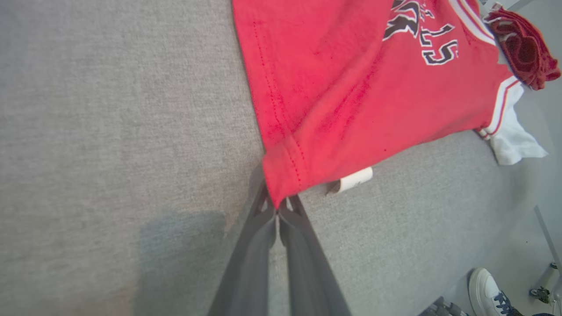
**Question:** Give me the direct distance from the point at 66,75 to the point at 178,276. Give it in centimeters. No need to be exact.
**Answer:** 10 cm

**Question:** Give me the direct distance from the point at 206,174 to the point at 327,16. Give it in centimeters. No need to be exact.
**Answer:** 14 cm

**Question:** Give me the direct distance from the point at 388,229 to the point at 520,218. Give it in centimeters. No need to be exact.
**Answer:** 24 cm

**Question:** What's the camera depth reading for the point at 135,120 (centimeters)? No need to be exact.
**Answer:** 10 cm

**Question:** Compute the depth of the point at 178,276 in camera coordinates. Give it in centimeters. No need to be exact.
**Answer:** 10 cm

